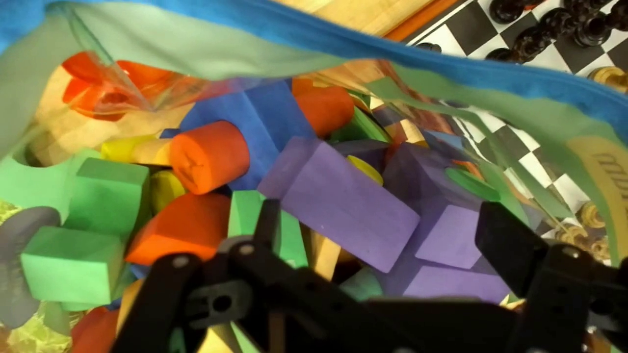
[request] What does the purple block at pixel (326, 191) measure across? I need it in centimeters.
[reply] 3.6
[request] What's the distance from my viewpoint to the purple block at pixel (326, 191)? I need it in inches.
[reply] 6.8
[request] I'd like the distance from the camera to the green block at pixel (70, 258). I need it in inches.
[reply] 6.7
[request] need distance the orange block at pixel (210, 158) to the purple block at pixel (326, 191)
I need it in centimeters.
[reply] 6.9
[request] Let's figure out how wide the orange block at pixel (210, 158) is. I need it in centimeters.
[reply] 4.6
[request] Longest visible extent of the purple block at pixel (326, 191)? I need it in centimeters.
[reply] 8.2
